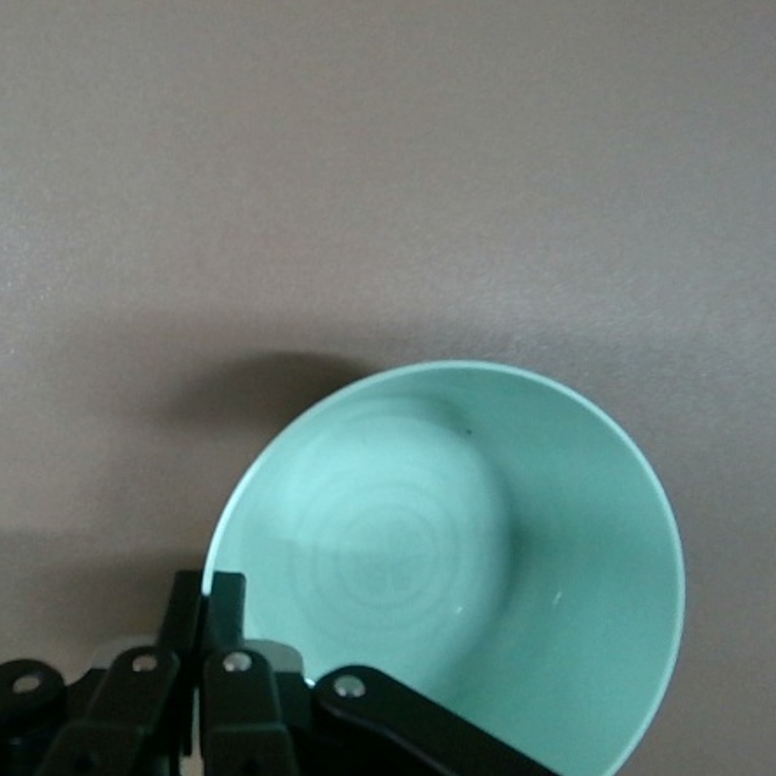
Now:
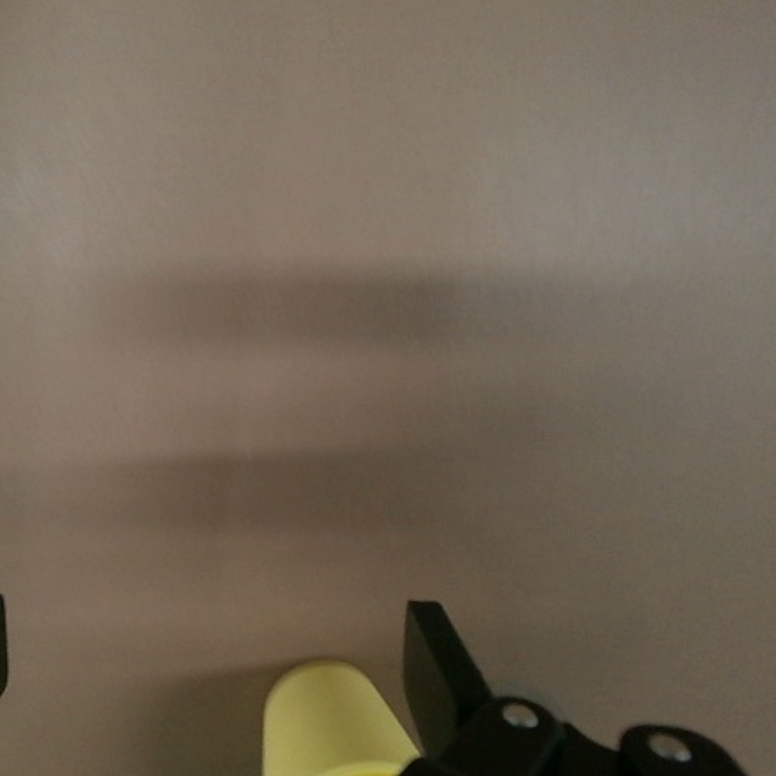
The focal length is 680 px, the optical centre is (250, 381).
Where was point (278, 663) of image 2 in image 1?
out of view
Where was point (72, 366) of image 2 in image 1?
out of view
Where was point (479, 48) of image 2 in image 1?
[202, 197]
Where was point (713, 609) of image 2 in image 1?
out of view
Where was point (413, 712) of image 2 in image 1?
on the gripper
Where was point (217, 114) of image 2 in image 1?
out of view
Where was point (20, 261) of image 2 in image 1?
out of view
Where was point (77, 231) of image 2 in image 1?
out of view
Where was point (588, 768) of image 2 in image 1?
on the gripper
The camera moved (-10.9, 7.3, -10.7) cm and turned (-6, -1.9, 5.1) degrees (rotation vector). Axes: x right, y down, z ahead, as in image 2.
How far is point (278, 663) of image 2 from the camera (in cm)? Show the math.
In image 1: out of view, so can't triangulate
Depth: about 32.6 cm
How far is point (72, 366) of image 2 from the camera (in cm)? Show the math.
In image 1: out of view, so can't triangulate
Depth: about 29.0 cm
